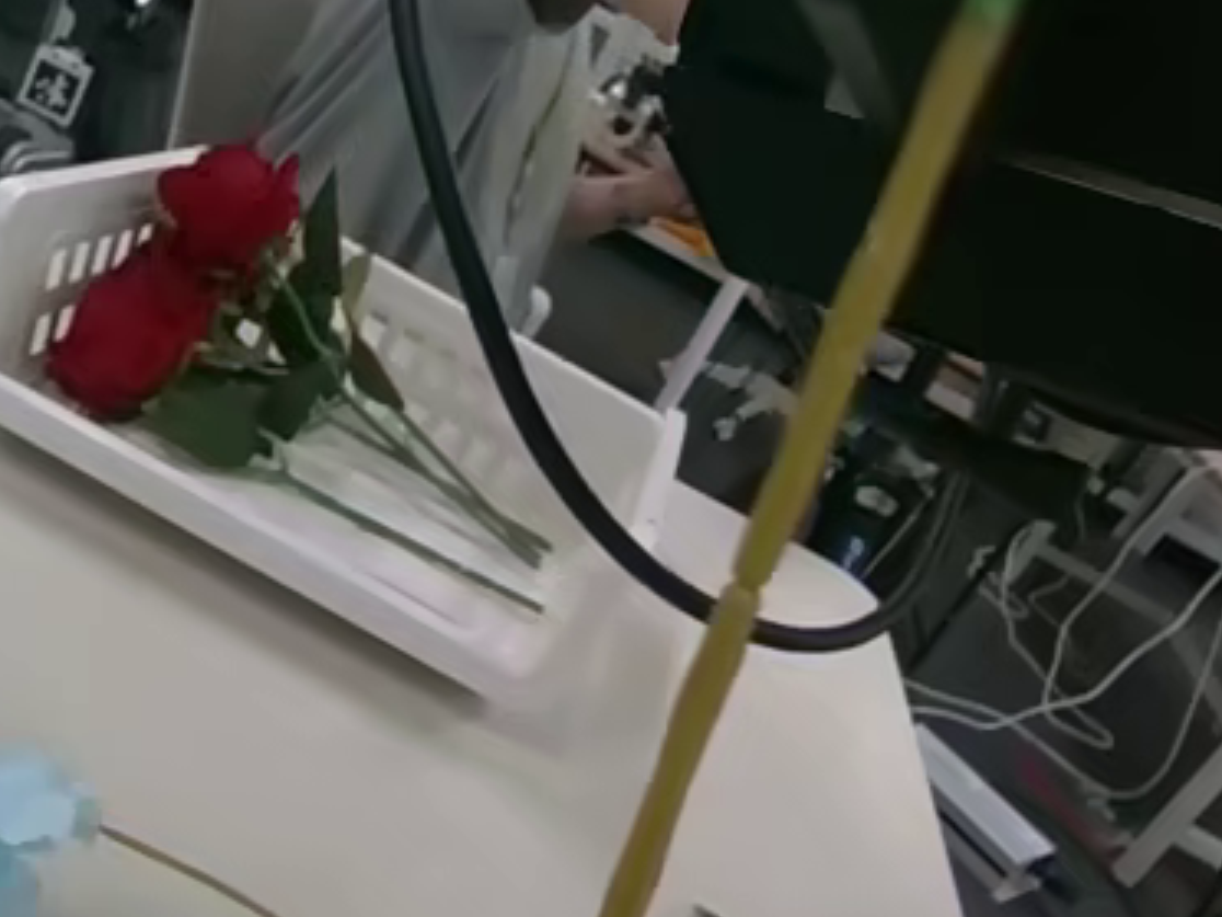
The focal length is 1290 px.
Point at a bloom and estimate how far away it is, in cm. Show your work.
Position in the image: (221, 211)
Edge pixels: (165, 210), (297, 210)
Apparent span = 297 − 165 = 132 px
Physical span ≈ 7.4 cm
Depth = focal length × physical span / apparent span = 1290 × 7.4 / 132 = 72.3 cm
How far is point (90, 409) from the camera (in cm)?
69.0
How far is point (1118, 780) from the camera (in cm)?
298.1
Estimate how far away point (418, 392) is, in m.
0.84
